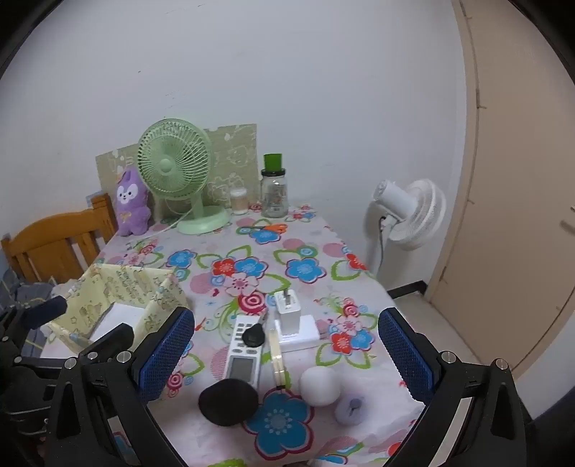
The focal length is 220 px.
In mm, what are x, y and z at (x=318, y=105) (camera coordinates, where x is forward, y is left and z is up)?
(628, -111, 473)

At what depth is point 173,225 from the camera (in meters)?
0.61

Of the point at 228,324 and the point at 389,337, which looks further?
the point at 228,324

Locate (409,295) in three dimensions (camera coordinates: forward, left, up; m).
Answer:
(1.305, -0.844, -0.337)

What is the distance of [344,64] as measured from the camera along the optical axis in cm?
55.5

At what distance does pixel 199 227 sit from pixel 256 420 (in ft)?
1.68

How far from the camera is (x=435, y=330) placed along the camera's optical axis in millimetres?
1038

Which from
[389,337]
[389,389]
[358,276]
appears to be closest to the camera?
[389,337]

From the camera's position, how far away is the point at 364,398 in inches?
8.14

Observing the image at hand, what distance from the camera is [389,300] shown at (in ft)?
1.15

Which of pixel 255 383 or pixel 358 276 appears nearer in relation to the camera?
pixel 255 383

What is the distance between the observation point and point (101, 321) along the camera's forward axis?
28.6 centimetres

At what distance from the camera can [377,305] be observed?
0.34 m

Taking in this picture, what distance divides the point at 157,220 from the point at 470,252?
1452mm

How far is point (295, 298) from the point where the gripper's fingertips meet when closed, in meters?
0.15

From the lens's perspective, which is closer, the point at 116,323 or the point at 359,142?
the point at 116,323

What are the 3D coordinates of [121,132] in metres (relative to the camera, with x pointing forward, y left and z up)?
(0.511, 0.546, 0.379)

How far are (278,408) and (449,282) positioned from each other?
51.19 inches

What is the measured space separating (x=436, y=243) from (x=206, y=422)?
1.35 metres

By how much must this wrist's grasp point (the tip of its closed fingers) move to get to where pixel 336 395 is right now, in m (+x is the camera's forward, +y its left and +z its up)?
(0.076, -0.057, -0.133)

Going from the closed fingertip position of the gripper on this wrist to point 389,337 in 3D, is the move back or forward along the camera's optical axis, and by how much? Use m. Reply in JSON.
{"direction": "back", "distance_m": 0.045}

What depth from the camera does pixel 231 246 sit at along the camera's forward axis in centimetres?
51.9

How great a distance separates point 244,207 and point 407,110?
2.502ft

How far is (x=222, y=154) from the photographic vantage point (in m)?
0.66

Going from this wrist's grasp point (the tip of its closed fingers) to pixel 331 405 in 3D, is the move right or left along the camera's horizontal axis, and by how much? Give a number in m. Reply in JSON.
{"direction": "right", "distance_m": 0.053}

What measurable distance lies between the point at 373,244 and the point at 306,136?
580mm

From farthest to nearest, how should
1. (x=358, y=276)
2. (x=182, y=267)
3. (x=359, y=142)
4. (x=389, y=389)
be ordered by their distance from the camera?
1. (x=359, y=142)
2. (x=182, y=267)
3. (x=358, y=276)
4. (x=389, y=389)
